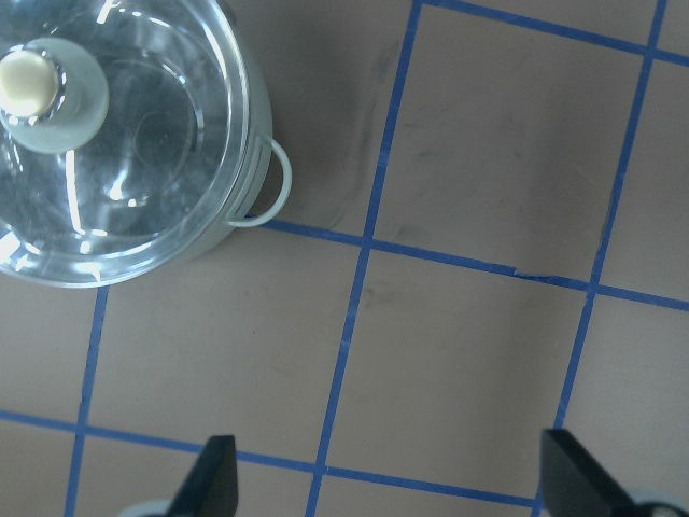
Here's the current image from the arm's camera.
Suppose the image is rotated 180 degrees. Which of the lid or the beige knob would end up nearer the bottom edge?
The beige knob

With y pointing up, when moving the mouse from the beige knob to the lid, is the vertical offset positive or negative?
Negative

